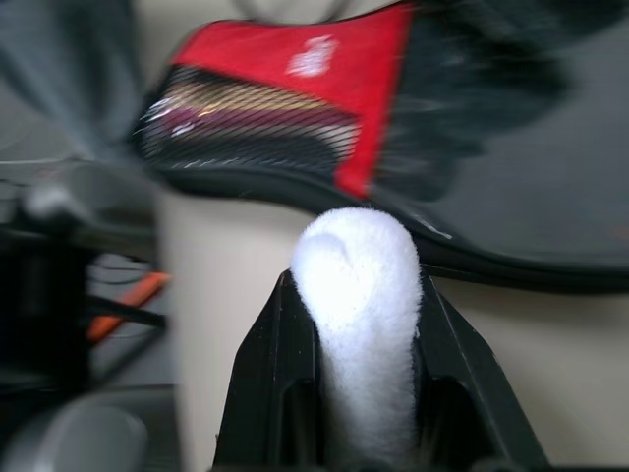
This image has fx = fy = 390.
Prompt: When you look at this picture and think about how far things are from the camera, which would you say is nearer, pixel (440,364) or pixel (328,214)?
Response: The closer one is pixel (440,364).

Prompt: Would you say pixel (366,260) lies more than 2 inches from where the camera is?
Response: yes

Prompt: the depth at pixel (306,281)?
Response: That's 2.9 inches.

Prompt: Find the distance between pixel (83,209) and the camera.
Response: 14.0 inches or so.

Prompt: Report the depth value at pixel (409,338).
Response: About 2.6 inches.

